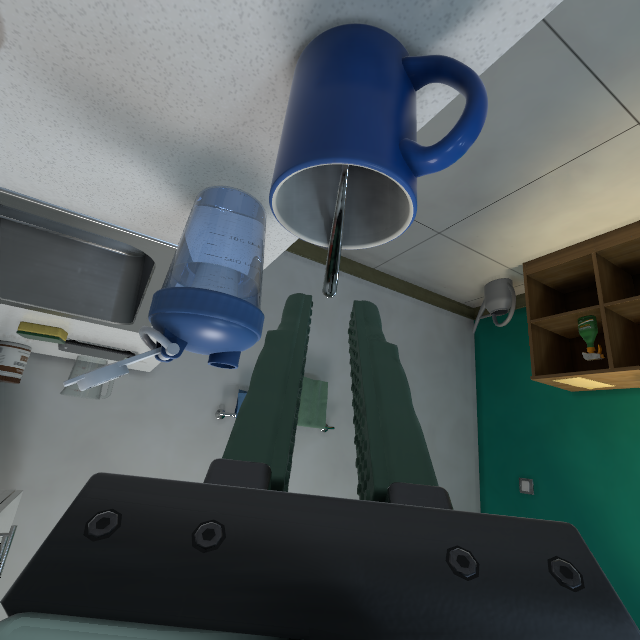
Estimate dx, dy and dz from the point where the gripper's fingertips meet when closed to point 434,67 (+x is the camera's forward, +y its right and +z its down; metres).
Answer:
(0.018, 0.054, -0.126)

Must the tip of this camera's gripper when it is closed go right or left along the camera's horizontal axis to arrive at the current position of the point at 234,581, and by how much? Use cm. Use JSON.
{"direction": "left", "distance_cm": 1.6}

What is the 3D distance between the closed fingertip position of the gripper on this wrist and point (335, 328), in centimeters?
198.9

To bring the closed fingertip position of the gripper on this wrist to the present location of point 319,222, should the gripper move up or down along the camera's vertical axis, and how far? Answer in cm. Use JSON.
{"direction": "up", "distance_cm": 6.0}

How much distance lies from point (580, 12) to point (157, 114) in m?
1.233

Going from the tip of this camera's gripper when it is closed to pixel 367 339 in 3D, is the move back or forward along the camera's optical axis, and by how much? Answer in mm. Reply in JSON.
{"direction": "back", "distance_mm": 37}

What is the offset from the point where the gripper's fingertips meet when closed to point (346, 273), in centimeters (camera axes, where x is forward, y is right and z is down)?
(212.6, 16.2, -29.0)

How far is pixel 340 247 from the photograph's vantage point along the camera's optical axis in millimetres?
232

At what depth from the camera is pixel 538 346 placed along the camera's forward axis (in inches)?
78.90

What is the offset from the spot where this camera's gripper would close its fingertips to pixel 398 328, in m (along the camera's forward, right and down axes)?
(2.247, 0.515, 0.059)

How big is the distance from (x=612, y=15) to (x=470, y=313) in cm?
206.0

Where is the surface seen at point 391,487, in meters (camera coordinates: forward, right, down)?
(0.074, 0.015, 0.034)

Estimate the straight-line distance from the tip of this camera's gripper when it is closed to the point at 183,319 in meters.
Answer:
0.159

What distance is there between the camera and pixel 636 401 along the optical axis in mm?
1855

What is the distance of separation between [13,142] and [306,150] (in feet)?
0.987

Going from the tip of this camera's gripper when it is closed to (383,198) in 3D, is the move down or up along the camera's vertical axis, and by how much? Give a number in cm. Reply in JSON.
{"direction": "up", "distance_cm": 7.4}

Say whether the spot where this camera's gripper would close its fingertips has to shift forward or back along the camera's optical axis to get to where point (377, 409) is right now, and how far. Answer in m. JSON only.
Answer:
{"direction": "back", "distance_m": 0.070}

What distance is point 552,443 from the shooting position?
7.032 feet

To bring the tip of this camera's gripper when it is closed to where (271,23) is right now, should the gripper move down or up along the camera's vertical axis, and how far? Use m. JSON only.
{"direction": "up", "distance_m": 0.161}

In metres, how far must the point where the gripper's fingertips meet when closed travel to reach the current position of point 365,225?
0.091
